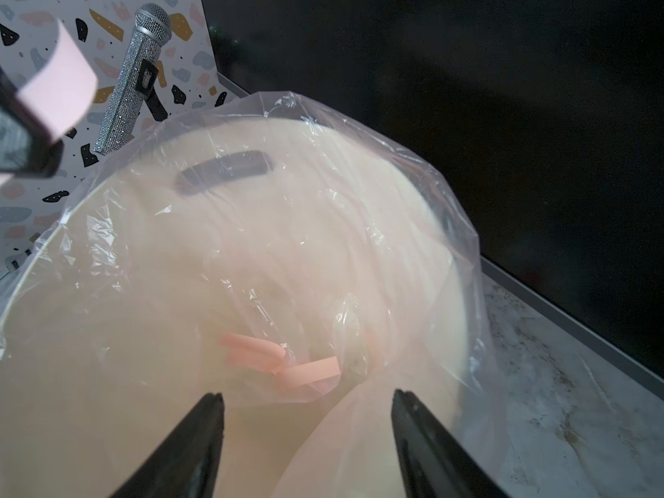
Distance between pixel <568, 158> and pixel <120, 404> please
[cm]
About 33.5 centimeters

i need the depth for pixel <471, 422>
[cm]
About 11.0 centimeters

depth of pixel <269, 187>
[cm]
About 23.9 centimeters

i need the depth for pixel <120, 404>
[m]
About 0.194 meters

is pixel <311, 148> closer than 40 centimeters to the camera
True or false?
True

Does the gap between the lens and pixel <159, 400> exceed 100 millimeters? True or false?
True

